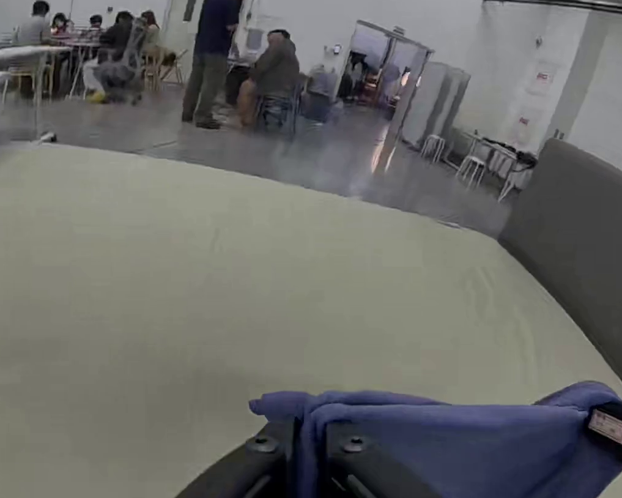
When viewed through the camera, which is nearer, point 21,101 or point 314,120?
point 21,101

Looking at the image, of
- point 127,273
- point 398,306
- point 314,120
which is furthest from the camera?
point 314,120

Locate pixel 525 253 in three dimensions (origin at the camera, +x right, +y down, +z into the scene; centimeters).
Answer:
(84.6, 0.9, 121.0)

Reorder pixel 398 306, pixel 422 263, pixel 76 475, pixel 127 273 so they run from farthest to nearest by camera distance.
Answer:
pixel 422 263 → pixel 398 306 → pixel 127 273 → pixel 76 475

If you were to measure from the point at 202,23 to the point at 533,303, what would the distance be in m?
3.571

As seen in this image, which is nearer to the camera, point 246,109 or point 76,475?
point 76,475

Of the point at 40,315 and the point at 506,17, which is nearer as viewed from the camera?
the point at 40,315

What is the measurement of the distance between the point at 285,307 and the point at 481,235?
1072mm

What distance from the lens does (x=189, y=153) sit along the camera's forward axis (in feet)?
8.880

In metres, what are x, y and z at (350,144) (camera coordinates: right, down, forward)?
(0.577, -1.548, 4.976)

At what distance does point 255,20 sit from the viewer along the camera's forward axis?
5.507 meters

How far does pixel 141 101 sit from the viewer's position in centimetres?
395.8

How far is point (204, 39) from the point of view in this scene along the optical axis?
2954 mm

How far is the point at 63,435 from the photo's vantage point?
0.289 m

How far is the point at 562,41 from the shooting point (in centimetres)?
542.5

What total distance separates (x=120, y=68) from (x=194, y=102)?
118.8 cm

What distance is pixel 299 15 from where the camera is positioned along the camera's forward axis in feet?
18.311

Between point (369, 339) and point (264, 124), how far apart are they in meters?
4.182

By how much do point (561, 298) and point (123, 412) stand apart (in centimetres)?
127.9

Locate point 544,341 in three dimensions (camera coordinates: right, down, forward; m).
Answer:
(0.616, 0.236, 0.765)

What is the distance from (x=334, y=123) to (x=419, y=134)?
1.663 m

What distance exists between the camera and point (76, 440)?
0.291m

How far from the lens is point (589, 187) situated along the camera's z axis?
94.2 centimetres
